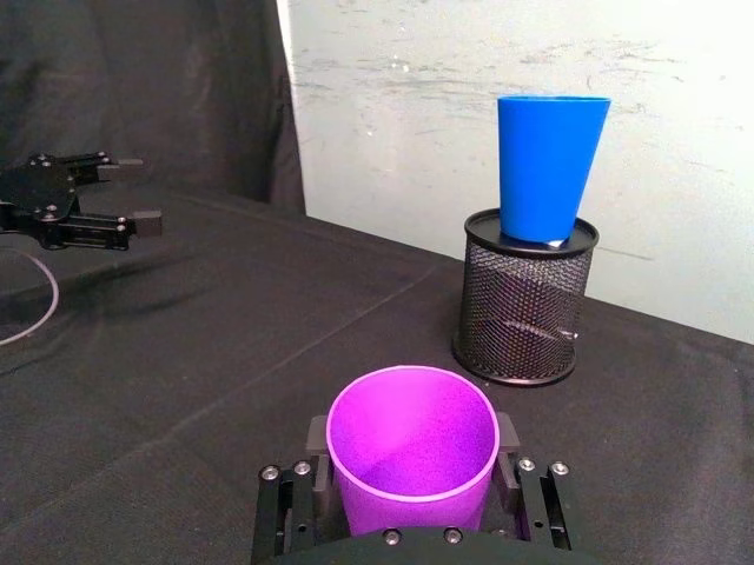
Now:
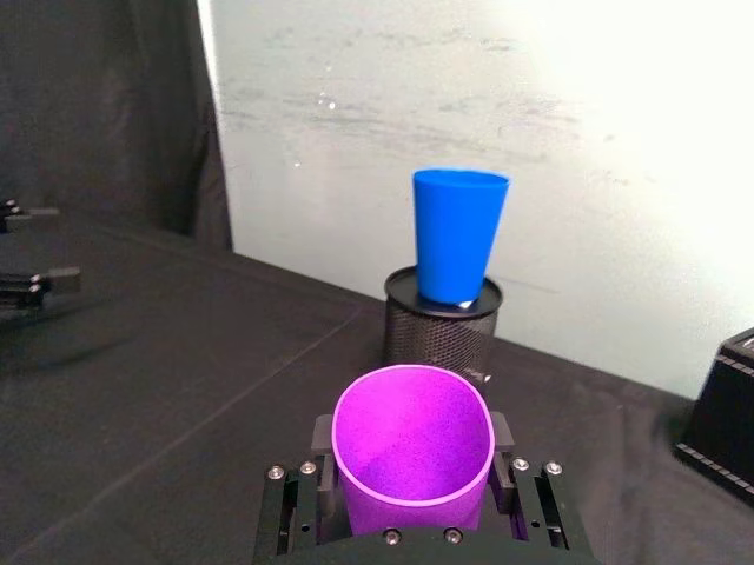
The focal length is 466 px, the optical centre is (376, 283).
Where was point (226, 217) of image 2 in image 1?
[300, 190]
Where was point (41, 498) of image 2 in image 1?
[127, 424]
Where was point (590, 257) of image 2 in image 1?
[694, 217]
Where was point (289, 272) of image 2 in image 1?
[361, 233]
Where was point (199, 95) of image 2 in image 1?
[274, 68]
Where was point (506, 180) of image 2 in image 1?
[605, 102]
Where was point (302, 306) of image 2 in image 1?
[375, 264]
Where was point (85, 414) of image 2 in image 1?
[166, 354]
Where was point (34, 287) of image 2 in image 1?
[121, 227]
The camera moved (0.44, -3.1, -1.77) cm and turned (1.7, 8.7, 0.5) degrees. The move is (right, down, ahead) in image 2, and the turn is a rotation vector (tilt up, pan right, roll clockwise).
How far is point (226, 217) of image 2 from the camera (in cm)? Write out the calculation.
In image 1: (300, 190)
Lens distortion: small
With the camera's turn undone = (300, 190) rotated by (-1.7, -8.7, -0.5) degrees = (225, 202)
Disparity in y = 202 − 217 = -15 px
Pixels from centre = 202 − 283 = -81 px
Depth = (focal length × move down − pixels from centre × move ahead) ÷ disparity = (466 × (-3.1) − (-81) × (-1.77)) ÷ (-15) = (-1444.6 − 143.37) ÷ (-15) = -1587.97 ÷ (-15) = 105.9 cm
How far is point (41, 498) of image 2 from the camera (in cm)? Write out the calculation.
In image 1: (127, 424)
Lens distortion: small
With the camera's turn undone = (127, 424) rotated by (-1.7, -8.7, -0.5) degrees = (25, 457)
Disparity in y = 457 − 498 = -41 px
Pixels from centre = 457 − 283 = 174 px
Depth = (focal length × move down − pixels from centre × move ahead) ÷ disparity = (466 × (-3.1) − 174 × (-1.77)) ÷ (-41) = (-1444.6 − (-307.98)) ÷ (-41) = -1136.62 ÷ (-41) = 27.7 cm
